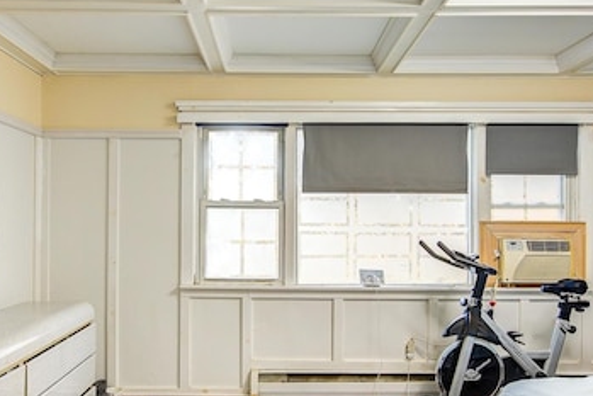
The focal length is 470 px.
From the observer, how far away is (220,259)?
146 inches

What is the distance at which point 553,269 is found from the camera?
3.66 m

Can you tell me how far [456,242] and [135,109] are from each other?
9.02 feet

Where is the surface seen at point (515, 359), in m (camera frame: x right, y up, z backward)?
(1.52, -1.13, -3.23)

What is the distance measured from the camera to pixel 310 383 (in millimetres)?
3550

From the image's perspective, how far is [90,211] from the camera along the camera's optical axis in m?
3.59

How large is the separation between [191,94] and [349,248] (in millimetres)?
1747

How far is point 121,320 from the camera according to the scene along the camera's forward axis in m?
3.54

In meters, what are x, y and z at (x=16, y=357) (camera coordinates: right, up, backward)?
(-1.32, -0.75, -2.09)

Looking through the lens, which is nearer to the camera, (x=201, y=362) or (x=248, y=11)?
(x=248, y=11)

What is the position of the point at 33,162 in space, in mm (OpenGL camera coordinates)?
(-1984, 259, -3465)

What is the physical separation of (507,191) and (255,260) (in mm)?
2098

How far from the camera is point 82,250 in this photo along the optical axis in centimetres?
356

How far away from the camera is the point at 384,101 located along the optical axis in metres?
3.73

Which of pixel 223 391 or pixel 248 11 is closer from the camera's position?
pixel 248 11

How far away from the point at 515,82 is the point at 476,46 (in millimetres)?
557

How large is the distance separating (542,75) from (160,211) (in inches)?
124

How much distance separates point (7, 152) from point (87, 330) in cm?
133

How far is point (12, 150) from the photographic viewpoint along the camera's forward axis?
3190 mm

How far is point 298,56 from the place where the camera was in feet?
11.9
